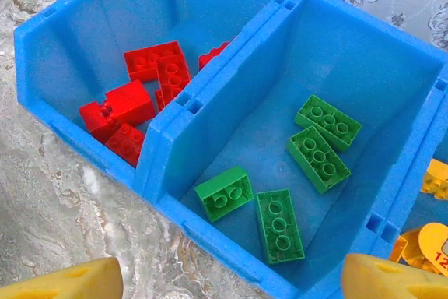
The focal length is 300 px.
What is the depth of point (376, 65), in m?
0.29
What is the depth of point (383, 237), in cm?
18.7
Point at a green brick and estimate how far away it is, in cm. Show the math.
Pixel: (308, 147)
Edges: (298, 134), (336, 184)
Size in pixels = sqrt((336 - 298)**2 + (184 - 134)**2) = 63 px
Actual size ~ 6.3 cm
Distance from the camera = focal length * actual size / size in pixels = 300 * 6.3 / 63 = 30.0 cm
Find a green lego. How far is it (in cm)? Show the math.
Pixel: (280, 235)
Edges: (272, 191), (286, 261)
Size in pixels = sqrt((286 - 272)**2 + (261 - 191)**2) = 71 px
Actual size ~ 6.3 cm
Distance from the camera = focal length * actual size / size in pixels = 300 * 6.3 / 71 = 26.6 cm
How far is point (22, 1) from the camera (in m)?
0.40
